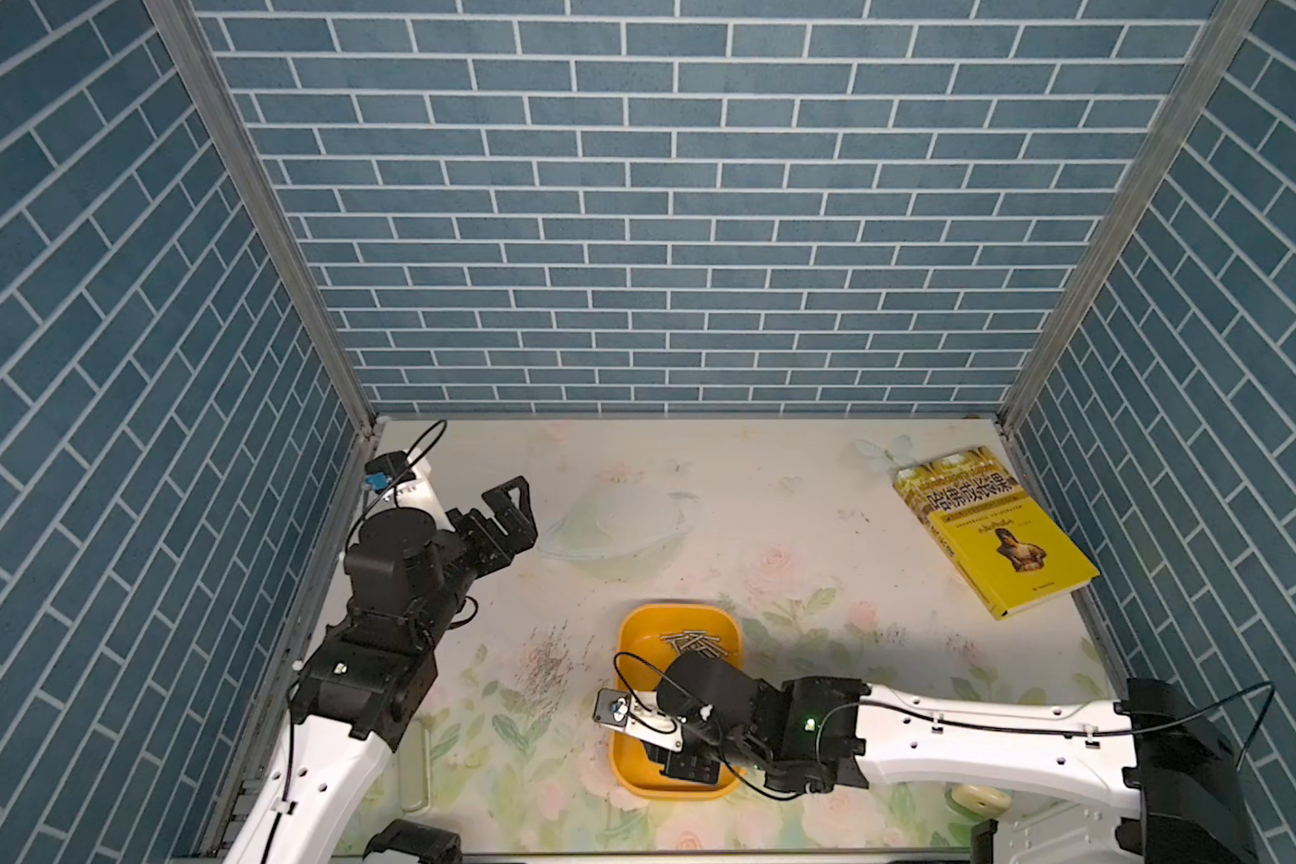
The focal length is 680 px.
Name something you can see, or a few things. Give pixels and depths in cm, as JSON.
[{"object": "yellow book", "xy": [1015, 558], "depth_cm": 100.6}]
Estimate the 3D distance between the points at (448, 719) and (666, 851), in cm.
32.2
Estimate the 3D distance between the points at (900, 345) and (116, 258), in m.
1.069
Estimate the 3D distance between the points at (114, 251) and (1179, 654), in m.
1.325
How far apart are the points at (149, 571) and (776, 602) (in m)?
0.776
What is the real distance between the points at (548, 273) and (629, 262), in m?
0.127
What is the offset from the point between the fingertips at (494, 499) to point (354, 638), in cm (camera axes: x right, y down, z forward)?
-6.5, 10.4, -18.9
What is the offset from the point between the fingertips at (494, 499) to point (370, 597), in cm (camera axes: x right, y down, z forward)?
-4.0, 6.7, -21.6
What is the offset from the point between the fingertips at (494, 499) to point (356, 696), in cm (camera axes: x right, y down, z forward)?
-4.0, 13.4, -24.0
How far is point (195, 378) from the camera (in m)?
0.817
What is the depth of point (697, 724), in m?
0.558
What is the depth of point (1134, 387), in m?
0.953
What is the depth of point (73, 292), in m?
0.645
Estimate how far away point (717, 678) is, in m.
0.551
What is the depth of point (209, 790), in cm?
84.6
